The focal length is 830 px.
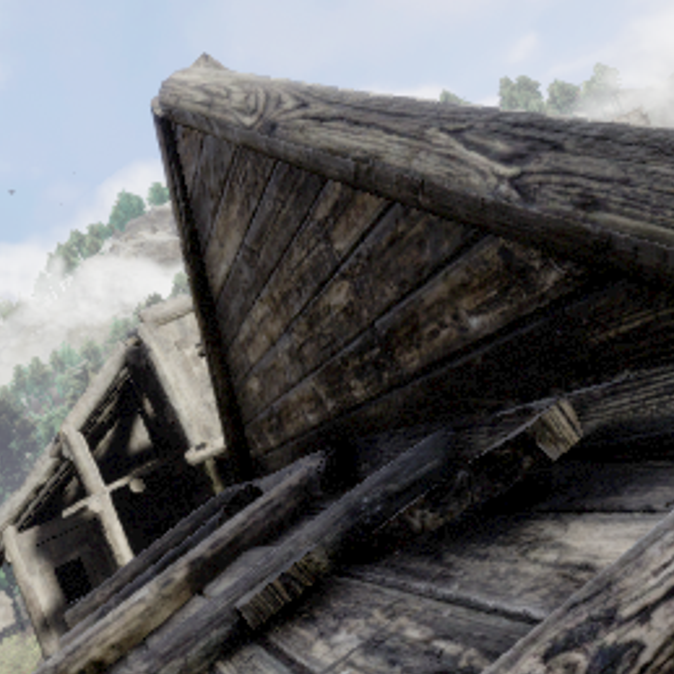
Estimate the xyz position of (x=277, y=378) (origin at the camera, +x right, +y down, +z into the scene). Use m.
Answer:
(-0.52, 0.34, 6.76)

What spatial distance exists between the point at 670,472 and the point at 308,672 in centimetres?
116

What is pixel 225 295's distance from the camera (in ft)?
23.4

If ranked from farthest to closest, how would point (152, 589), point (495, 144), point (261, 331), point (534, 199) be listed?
1. point (261, 331)
2. point (152, 589)
3. point (495, 144)
4. point (534, 199)

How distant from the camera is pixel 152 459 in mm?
24862

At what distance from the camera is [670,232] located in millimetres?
2398

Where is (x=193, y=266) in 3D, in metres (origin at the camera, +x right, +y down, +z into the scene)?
(-1.31, -0.63, 7.37)

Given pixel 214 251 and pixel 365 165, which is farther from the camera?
pixel 214 251

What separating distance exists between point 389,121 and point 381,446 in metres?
1.98

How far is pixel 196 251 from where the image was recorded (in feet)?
23.7

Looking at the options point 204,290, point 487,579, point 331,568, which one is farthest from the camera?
point 204,290

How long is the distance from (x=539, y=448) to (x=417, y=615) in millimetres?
587

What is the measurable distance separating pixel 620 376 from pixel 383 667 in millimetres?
1205

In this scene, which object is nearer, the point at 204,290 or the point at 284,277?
the point at 284,277

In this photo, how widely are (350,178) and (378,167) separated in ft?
0.98

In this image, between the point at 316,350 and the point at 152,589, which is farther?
the point at 316,350

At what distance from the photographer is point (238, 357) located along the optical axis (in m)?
7.72

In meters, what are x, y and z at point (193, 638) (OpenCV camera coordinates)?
(-0.61, 1.26, 3.41)

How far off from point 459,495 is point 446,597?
14.2 inches

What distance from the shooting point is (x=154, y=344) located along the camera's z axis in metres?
16.4

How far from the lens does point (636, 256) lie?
2527mm

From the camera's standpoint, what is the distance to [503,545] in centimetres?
262

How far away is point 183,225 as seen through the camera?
704cm
